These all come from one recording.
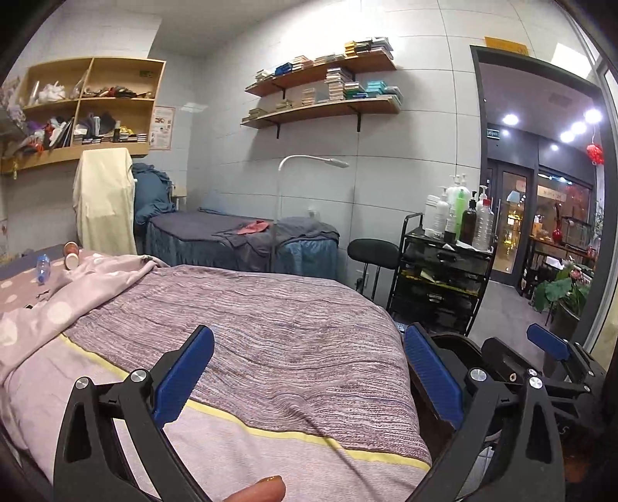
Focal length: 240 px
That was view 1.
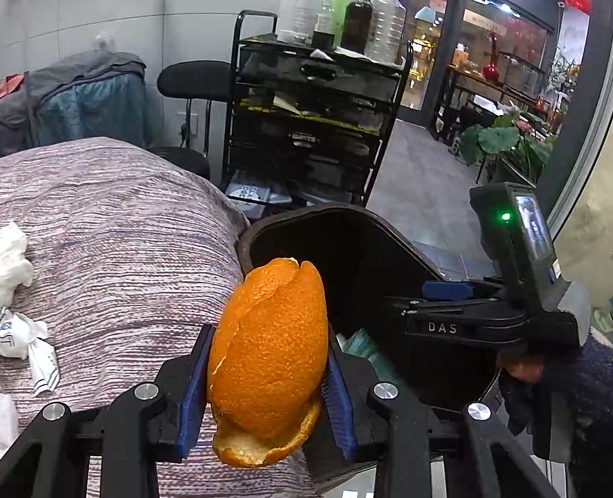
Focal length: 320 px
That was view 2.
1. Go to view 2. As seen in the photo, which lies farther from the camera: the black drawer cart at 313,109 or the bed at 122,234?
The black drawer cart
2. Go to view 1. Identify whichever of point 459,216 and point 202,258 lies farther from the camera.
Point 202,258
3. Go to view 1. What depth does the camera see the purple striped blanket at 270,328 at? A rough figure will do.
0.42 metres
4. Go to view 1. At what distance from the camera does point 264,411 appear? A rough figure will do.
0.26 metres
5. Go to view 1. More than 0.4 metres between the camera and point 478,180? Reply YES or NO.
YES
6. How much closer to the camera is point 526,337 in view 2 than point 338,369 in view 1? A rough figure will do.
0.17 metres
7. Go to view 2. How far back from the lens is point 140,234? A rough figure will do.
0.22 metres
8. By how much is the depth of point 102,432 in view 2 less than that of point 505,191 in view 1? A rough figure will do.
2.92 metres
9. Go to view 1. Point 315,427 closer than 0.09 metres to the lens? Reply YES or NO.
NO
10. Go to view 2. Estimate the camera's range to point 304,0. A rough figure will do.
0.57 metres
